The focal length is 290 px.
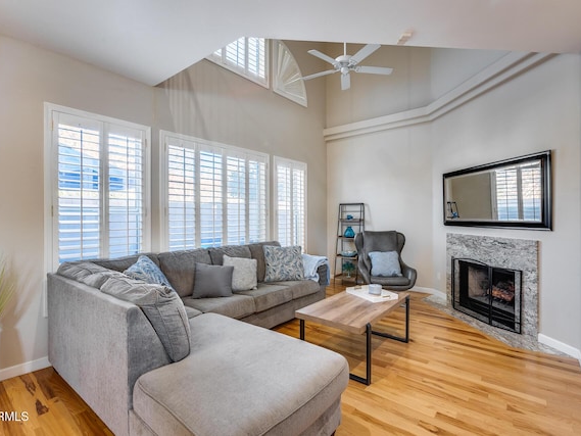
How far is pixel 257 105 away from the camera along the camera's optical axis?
4717mm

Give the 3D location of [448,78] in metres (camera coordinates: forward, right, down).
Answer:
(4.59, 2.44, -2.17)

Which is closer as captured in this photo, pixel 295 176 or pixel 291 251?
pixel 291 251

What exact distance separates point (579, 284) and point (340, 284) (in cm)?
340

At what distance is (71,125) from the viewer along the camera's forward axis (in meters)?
2.70

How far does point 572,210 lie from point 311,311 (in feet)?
8.61

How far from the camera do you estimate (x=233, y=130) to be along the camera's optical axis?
429 cm

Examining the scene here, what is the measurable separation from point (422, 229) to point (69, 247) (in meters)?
5.02

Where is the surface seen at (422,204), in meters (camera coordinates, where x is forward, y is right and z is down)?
(5.15, 2.29, -0.23)

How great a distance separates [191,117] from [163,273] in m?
2.01

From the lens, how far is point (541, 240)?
123 inches

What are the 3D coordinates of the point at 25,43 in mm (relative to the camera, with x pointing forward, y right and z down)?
(2473, -2313, -1519)

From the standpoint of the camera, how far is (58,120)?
2627 mm

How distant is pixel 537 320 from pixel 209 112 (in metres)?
4.54

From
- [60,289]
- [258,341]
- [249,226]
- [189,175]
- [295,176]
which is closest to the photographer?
[258,341]

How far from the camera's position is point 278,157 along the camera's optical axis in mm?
5086

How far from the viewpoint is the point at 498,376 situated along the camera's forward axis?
2.47 meters

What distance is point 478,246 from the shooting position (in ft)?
12.6

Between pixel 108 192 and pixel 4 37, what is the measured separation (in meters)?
1.47

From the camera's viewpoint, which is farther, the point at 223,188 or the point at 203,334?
the point at 223,188

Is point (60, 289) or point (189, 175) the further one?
point (189, 175)

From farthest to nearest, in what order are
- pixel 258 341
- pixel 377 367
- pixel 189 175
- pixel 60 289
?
pixel 189 175, pixel 377 367, pixel 60 289, pixel 258 341

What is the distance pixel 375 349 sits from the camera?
116 inches
